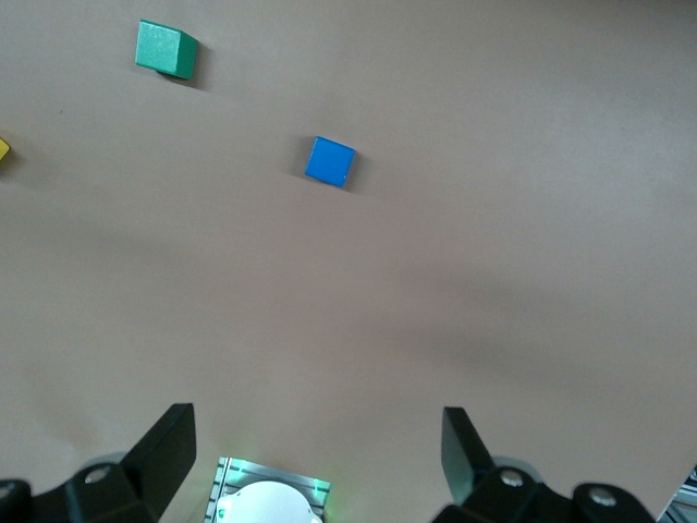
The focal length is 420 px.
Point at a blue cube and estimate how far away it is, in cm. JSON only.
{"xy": [330, 157], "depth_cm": 52.2}
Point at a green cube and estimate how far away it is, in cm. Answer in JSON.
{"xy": [166, 49], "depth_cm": 48.3}
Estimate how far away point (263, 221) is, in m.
0.595
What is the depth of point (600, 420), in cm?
68.8
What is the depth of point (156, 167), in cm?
57.3
